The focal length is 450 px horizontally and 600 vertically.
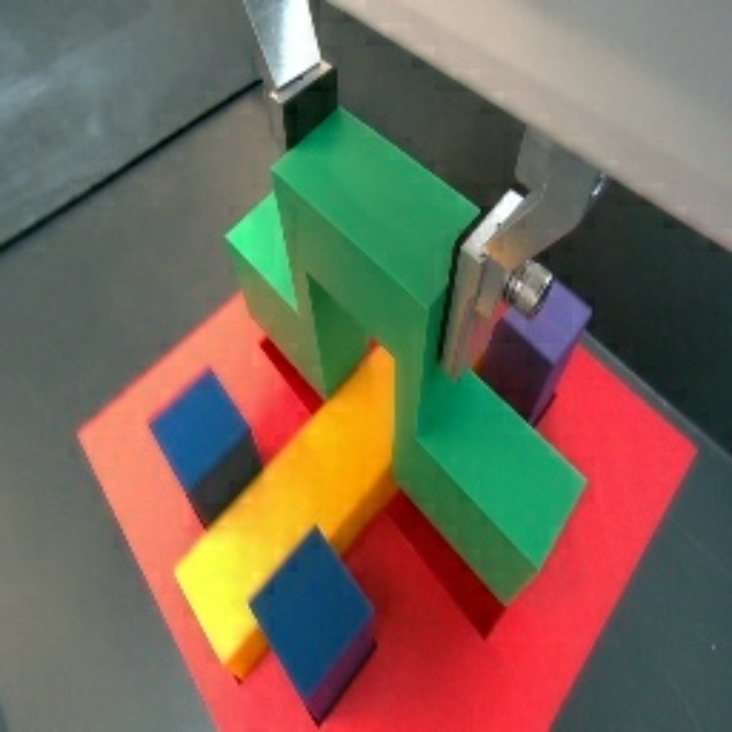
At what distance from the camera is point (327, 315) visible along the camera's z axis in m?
0.185

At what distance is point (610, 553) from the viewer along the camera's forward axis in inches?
8.00

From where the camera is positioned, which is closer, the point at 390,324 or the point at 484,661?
the point at 390,324

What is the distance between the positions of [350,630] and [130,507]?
0.135m

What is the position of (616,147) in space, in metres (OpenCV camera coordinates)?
(0.037, -0.024, 0.064)

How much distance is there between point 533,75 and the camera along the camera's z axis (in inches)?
2.68

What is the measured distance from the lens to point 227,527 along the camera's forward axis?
0.182m

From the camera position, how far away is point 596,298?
305mm

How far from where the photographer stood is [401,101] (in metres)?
0.388

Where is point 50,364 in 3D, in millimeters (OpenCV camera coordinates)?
(-224, -1, 321)

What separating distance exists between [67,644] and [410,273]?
0.251 metres

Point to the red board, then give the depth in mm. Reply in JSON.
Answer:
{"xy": [613, 544], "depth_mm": 205}

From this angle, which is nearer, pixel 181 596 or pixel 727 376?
pixel 181 596

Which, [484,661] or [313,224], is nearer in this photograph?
[313,224]

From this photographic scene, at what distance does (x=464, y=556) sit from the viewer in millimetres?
185

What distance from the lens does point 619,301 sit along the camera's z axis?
293mm

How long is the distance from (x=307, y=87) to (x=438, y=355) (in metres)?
0.076

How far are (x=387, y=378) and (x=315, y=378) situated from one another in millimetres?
34
